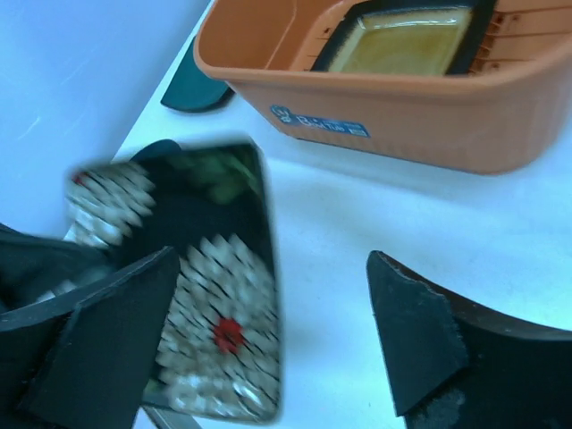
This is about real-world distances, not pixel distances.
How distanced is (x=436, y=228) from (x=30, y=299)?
37.3cm

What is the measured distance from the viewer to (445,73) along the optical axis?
362 mm

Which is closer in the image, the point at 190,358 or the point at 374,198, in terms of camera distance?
the point at 190,358

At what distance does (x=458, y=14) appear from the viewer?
1.252 feet

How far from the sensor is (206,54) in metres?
0.40

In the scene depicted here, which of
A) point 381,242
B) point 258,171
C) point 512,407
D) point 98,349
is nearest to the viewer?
point 512,407

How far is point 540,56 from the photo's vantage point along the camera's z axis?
0.20 meters

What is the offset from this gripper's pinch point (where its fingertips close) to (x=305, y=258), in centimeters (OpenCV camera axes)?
(2.9, 3.0, 27.0)

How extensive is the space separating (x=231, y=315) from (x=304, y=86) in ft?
0.65

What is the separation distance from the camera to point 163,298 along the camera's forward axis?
130 millimetres

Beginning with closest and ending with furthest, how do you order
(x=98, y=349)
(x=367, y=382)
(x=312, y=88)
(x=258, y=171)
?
(x=98, y=349) → (x=258, y=171) → (x=312, y=88) → (x=367, y=382)

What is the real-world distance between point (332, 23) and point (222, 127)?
9.22 inches

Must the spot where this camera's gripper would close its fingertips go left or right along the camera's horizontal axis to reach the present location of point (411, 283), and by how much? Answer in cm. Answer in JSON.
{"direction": "right", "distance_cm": 4.4}

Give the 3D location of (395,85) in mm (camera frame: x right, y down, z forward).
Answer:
(76, -94, 243)

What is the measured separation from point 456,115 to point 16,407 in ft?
0.92

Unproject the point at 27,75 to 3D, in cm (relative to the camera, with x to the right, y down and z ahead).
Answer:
(-46.3, -25.8, 61.8)

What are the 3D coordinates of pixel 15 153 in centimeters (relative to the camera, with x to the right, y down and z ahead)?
(-50.1, -12.3, 64.1)

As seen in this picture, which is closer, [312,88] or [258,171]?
[258,171]

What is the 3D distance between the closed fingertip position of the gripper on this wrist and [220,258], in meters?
0.10

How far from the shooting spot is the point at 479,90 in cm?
21.2

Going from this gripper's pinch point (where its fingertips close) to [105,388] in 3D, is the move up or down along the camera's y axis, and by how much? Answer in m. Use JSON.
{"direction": "down", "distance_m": 0.027}

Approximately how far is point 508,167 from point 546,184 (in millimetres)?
42

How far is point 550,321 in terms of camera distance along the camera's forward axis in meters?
0.28

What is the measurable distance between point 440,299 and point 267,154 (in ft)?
1.46

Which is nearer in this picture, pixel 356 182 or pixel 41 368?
pixel 41 368

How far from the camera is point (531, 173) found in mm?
330

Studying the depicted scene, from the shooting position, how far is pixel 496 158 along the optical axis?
30.3 centimetres
